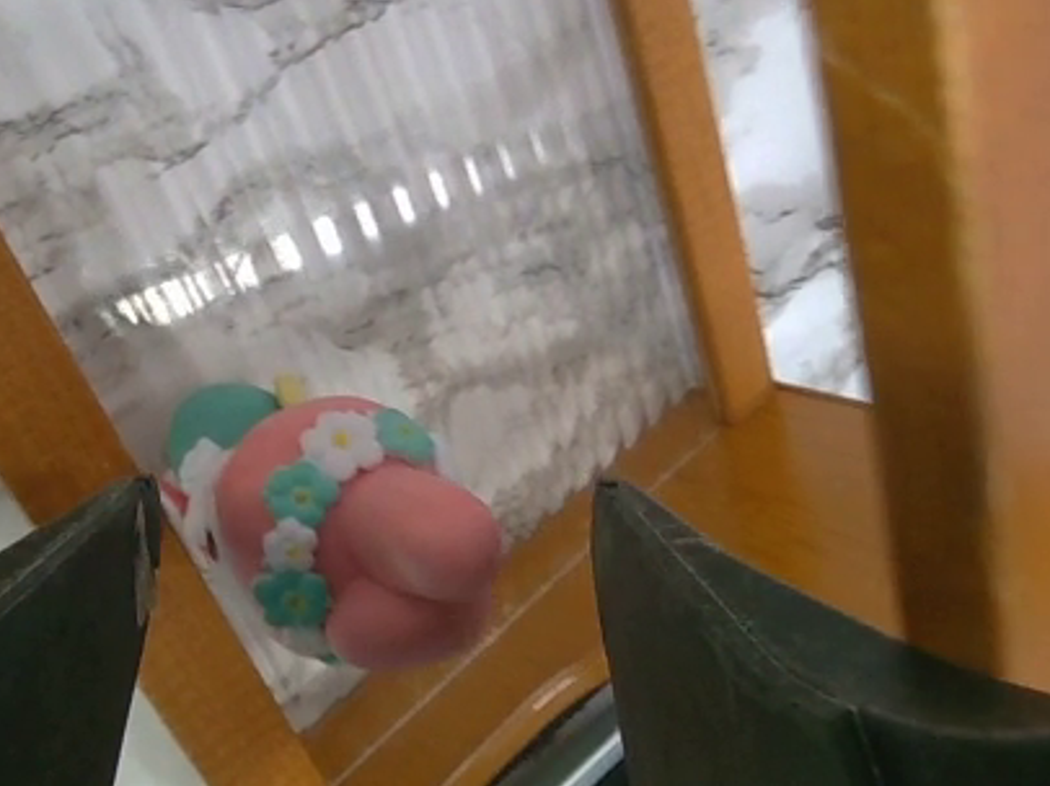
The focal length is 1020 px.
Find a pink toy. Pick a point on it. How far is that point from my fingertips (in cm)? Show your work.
Where the fingertips would meet: pixel (372, 507), depth: about 14.9 cm
Pink toy: pixel (324, 502), depth: about 14.4 cm
Ahead = object depth - fingertip depth = 14.4 - 14.9 = -0.5 cm
Right of the fingertips: about -0.7 cm
Down from the fingertips: about -0.1 cm
Total distance = sqrt(ahead^2 + right^2 + down^2) = sqrt((-0.5)^2 + (-0.7)^2 + (-0.1)^2) = 0.9 cm
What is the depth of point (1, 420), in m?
0.161
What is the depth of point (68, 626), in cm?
11.3
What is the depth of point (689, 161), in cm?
25.1
